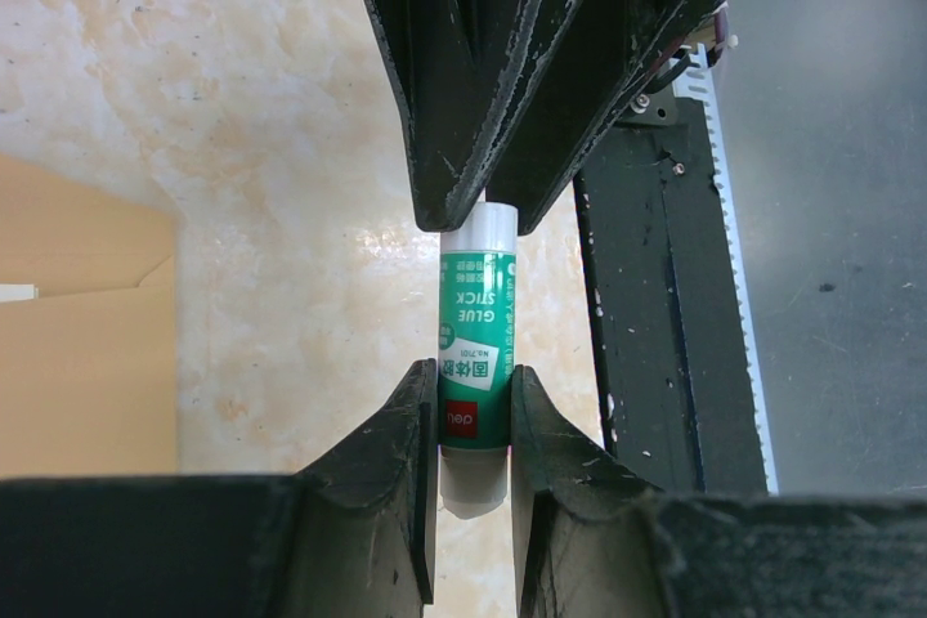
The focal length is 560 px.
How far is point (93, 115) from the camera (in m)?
0.264
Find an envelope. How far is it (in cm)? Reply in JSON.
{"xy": [45, 370], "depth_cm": 23.9}
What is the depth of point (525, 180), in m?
0.145
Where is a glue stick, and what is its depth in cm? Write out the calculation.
Pixel: (482, 245)
Opposite edges: (473, 517), (479, 203)
Span in the image = sqrt((479 - 473)^2 + (517 - 203)^2) = 314 px
Real span ≈ 7.6 cm
Distance = focal length * real span / span in the image = 560 * 7.6 / 314 = 13.6 cm
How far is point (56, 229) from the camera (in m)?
0.248
